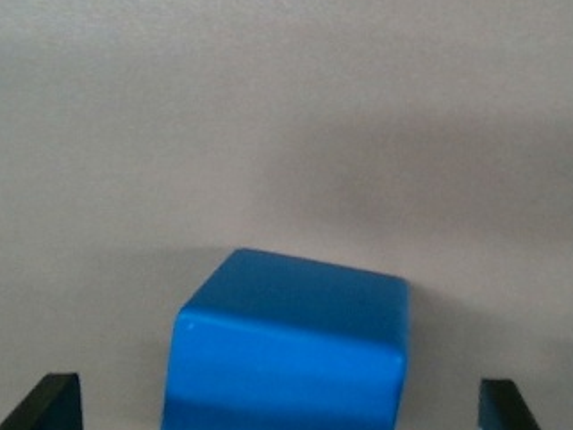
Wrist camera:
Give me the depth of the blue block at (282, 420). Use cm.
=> Estimated at 14.9 cm.
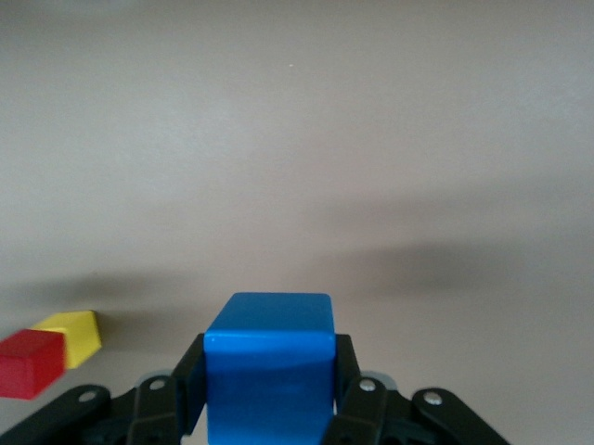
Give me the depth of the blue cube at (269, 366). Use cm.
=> Estimated at 13.4 cm.
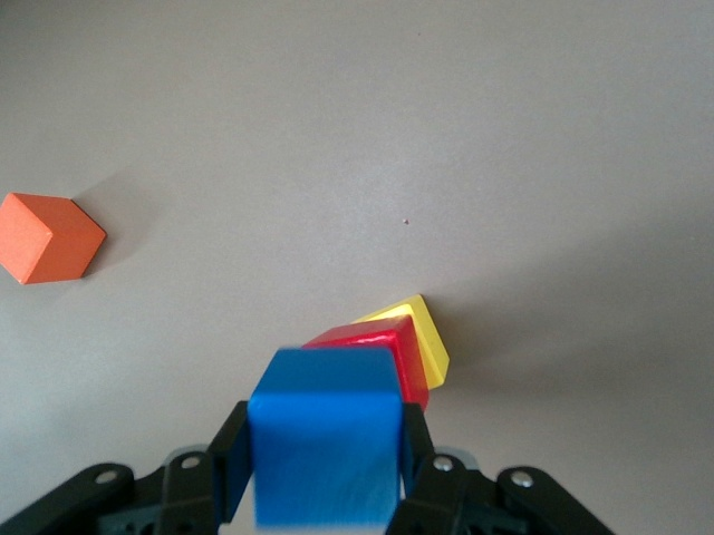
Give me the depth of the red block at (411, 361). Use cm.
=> Estimated at 20.9 cm.
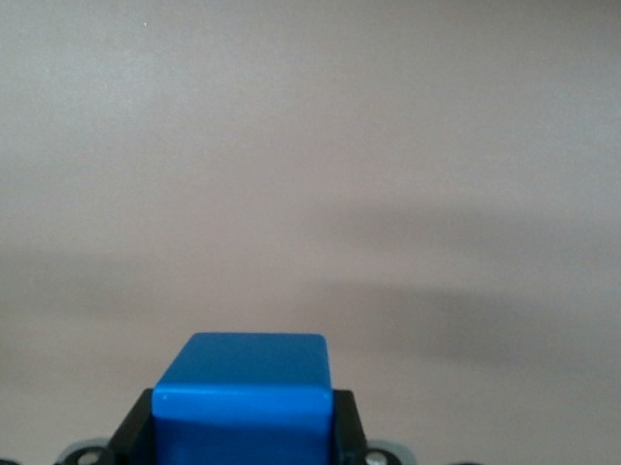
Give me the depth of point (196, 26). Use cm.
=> Estimated at 36.1 cm.
